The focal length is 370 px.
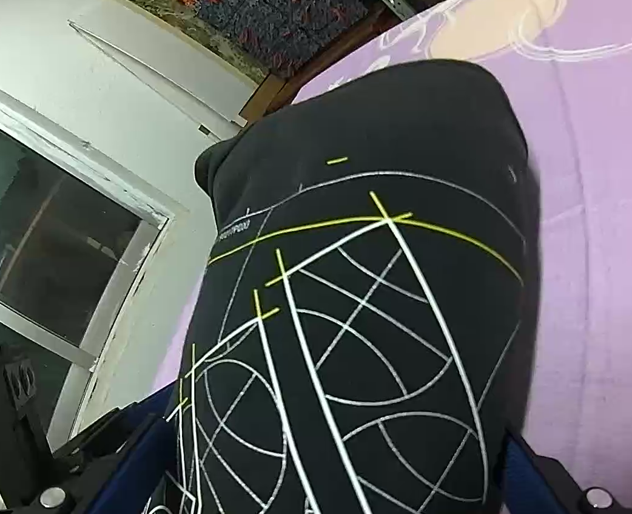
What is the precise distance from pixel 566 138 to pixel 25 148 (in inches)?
54.55

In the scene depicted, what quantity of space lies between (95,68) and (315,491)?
1.386 meters

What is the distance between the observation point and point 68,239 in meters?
1.026

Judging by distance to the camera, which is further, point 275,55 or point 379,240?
point 275,55

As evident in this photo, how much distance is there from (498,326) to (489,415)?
2.3cm

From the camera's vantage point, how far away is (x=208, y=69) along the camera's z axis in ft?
3.925

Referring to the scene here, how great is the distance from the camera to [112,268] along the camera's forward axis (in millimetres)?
1108

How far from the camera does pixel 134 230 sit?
45.80 inches

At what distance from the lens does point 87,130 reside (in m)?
0.985

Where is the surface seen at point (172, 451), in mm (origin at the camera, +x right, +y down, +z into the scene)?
(-45, 58, 98)

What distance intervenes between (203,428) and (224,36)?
148.6 centimetres

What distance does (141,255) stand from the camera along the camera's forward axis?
45.76 inches

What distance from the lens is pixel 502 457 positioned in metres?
0.085

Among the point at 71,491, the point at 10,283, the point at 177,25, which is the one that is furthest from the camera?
the point at 177,25

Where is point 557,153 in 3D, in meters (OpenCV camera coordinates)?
(0.109, -0.052, 0.142)

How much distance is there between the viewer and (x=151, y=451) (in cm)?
8.9

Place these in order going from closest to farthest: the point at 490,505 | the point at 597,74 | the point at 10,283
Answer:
the point at 490,505, the point at 597,74, the point at 10,283

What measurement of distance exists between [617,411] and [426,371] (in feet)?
0.208

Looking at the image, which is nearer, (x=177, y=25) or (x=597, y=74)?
(x=597, y=74)

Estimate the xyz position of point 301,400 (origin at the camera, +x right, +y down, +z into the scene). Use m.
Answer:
(-0.003, 0.032, 0.081)

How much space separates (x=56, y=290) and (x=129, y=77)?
0.745 m

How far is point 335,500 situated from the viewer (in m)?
0.068
